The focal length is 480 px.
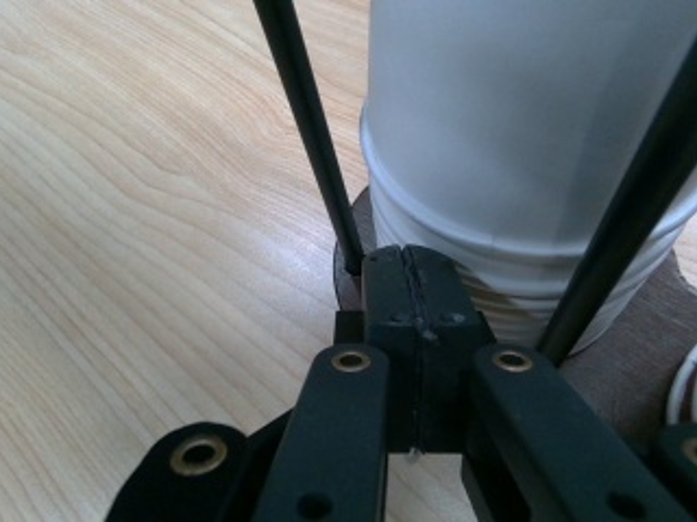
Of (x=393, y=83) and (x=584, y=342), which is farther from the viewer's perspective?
(x=584, y=342)

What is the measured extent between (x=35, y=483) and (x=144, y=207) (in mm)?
106

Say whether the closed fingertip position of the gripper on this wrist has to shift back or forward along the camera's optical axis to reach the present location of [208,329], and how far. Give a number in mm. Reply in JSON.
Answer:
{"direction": "forward", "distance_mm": 55}

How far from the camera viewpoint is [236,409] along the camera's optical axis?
15.0 cm

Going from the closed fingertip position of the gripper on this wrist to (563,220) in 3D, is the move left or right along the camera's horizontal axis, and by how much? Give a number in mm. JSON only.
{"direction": "right", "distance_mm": 27}

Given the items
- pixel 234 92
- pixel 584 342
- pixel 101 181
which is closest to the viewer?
pixel 584 342

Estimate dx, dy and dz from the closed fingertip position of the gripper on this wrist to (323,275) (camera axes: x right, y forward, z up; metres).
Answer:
(-0.022, 0.060, 0.001)

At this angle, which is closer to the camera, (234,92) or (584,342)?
(584,342)

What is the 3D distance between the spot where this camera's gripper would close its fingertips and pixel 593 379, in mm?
63

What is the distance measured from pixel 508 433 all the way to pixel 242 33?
26.1 cm

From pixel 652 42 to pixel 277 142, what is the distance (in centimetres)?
16.9

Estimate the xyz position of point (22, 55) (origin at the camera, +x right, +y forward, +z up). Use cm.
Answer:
(-18.8, 27.9, 11.9)

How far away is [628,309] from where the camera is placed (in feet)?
0.45

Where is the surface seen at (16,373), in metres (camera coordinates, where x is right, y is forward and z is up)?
(-0.116, 0.168, -0.039)

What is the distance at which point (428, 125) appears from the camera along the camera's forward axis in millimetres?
86

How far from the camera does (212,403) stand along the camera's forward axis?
152 mm

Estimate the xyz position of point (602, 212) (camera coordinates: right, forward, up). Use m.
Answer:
(0.045, 0.083, 0.009)

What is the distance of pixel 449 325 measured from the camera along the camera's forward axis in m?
0.07

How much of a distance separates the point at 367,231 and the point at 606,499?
12.9 cm

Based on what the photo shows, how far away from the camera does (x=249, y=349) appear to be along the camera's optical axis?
160mm

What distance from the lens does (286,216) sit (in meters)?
0.19

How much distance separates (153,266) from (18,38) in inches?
8.32

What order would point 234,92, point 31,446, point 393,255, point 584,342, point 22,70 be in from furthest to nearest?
point 22,70
point 234,92
point 31,446
point 584,342
point 393,255

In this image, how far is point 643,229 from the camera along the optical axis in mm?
52

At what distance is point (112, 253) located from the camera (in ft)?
0.62

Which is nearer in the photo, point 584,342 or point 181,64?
point 584,342

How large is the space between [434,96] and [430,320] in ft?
0.12
